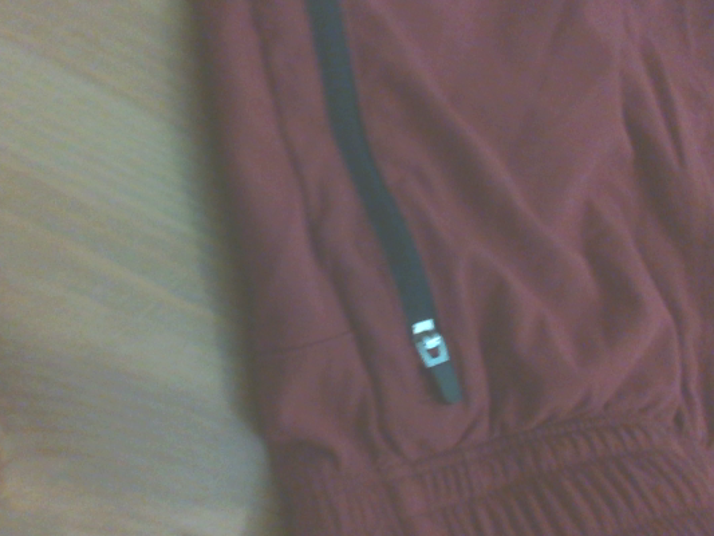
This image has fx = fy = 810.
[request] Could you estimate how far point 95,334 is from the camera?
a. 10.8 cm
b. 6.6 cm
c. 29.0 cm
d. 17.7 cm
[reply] d
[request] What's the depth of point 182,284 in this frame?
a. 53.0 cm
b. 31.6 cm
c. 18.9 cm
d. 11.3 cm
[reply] c
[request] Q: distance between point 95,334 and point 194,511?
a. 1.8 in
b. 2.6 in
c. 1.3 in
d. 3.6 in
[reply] a
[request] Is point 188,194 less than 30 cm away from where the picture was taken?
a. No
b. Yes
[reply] b
